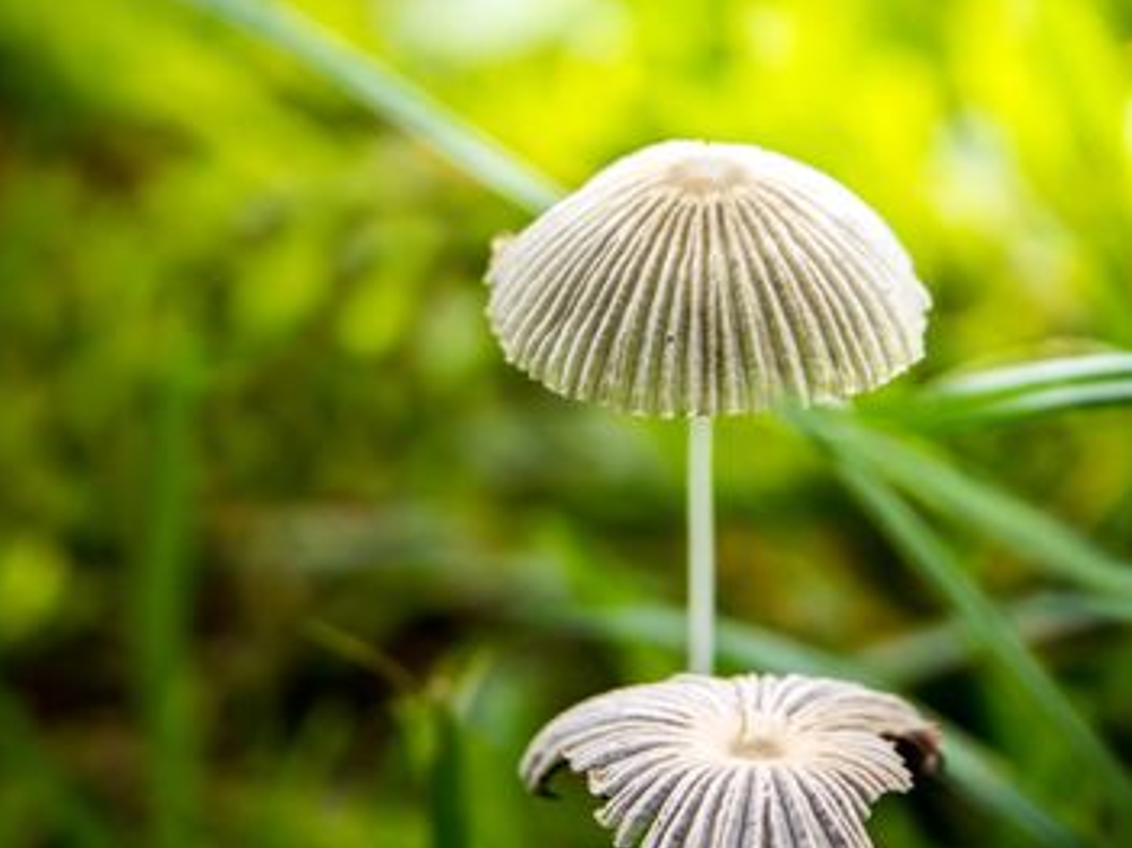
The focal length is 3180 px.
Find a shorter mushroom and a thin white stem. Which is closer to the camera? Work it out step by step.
Shorter mushroom: pixel (740, 775), depth ≈ 15.1 cm
Thin white stem: pixel (701, 546), depth ≈ 17.1 cm
Comparison: 15.1 < 17.1
Answer: shorter mushroom
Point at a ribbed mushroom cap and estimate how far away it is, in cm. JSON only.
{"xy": [707, 285], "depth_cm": 15.6}
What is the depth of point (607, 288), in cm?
15.8
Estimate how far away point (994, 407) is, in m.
0.197
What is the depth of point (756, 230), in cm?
15.8
